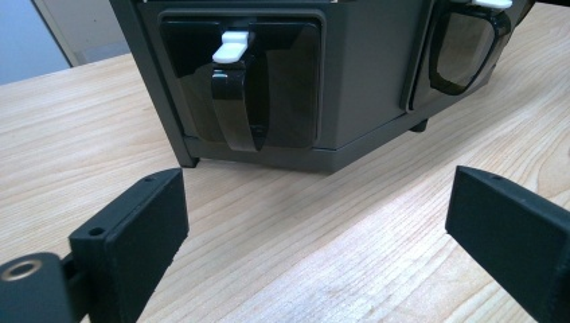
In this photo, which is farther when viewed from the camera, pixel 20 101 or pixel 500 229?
pixel 20 101

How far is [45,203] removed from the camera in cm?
18.4

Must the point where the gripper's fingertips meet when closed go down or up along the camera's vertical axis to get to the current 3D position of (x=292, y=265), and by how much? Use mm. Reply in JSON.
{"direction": "down", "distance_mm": 43}

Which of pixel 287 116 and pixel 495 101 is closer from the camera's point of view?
pixel 287 116

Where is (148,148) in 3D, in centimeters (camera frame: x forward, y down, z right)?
(22.3, -1.0, -10.5)

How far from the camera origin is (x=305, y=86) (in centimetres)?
13.6

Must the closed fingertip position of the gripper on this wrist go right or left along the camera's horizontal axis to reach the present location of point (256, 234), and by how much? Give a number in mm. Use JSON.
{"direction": "left", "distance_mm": 25}

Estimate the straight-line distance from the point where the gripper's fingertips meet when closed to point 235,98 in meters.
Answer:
0.04

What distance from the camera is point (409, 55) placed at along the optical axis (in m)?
0.16

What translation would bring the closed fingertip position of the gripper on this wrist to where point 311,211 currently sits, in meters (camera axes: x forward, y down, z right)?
(0.053, 0.021, 0.005)

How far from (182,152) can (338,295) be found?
5.04 inches

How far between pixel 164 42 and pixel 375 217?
0.14 metres

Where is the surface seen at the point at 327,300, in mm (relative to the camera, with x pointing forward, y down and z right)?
(127, 61, 18)

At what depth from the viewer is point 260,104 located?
5.56 inches

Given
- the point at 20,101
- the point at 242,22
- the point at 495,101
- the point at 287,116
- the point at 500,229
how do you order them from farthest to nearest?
the point at 20,101 > the point at 495,101 > the point at 287,116 > the point at 242,22 > the point at 500,229

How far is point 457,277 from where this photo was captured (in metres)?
0.13

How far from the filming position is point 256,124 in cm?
13.8

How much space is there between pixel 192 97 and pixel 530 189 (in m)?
0.20

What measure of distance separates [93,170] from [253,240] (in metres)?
0.14

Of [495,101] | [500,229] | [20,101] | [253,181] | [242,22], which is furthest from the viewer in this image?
[20,101]

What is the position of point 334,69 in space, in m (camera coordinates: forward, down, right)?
(0.133, -0.042, 0.022)

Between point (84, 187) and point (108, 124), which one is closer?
point (84, 187)

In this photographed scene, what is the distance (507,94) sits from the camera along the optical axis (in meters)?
0.26

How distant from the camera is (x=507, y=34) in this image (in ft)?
0.50

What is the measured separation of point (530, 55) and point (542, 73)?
48mm

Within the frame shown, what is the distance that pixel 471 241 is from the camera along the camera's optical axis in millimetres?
85

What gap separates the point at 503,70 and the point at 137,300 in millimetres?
361
